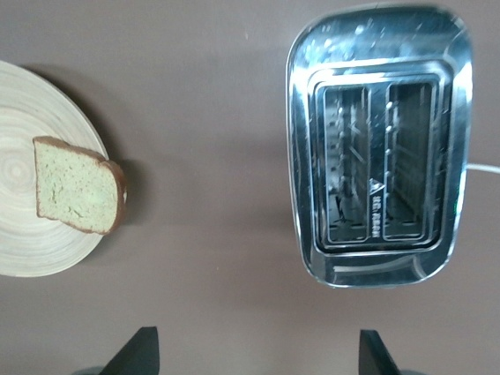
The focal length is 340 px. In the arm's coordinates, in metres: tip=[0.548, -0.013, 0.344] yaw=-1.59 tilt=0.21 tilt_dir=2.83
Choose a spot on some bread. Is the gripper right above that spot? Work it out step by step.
Bread: at (79, 184)
Where the gripper would land: (288, 179)
Offset right in the image ≈ -0.281 m
Offset up in the image ≈ 0.005 m
Image right, in the arm's axes = (cos(yaw), sin(yaw)) = (cos(-1.59), sin(-1.59)) = (-0.019, -1.000)
Image up, in the arm's axes = (-sin(yaw), cos(yaw)) = (1.000, -0.019)
Move = offset right × image right + offset up × image up = -0.281 × (-0.019, -1.000) + 0.005 × (1.000, -0.019) = (0.010, 0.281) m
Goal = tip + move = (0.548, -0.013) + (0.010, 0.281) = (0.558, 0.268) m
Length of the move = √(0.010² + 0.281²) = 0.281 m
Lined up (within 0.02 m)? 0.281 ≥ 0.02, so no
